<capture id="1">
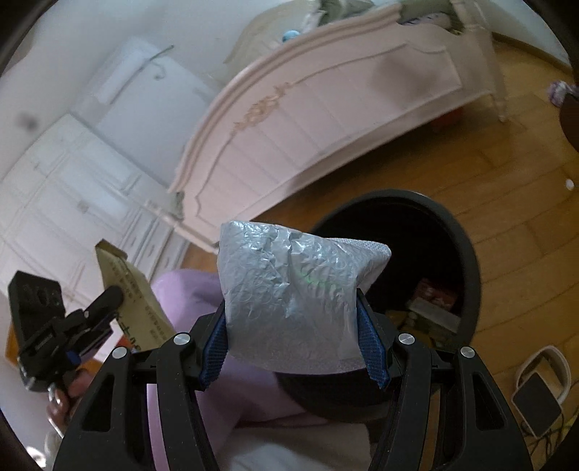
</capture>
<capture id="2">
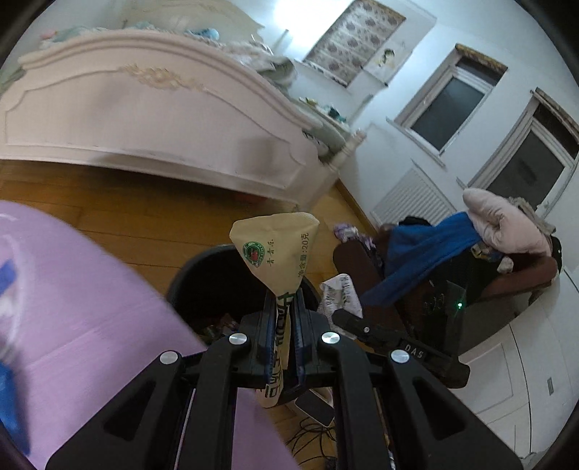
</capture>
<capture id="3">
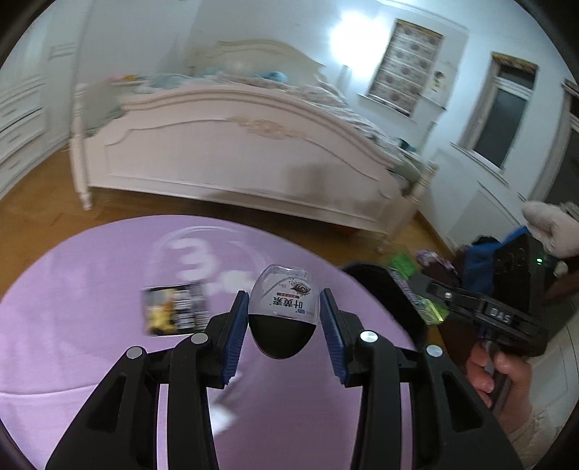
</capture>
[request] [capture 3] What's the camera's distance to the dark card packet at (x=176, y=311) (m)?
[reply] 0.200 m
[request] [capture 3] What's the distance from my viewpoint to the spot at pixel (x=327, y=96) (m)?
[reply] 1.536 m
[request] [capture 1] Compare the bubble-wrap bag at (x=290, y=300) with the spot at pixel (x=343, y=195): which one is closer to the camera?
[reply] the bubble-wrap bag at (x=290, y=300)
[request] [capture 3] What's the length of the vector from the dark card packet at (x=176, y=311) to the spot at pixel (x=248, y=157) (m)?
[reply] 0.841 m
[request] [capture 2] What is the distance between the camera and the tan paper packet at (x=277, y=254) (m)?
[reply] 0.103 m
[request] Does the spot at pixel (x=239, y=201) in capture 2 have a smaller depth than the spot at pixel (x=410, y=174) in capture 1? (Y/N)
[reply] N
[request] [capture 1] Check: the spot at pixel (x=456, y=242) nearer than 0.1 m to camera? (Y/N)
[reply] N
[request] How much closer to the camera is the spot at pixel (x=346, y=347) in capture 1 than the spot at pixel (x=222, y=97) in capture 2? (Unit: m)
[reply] 0.555 m
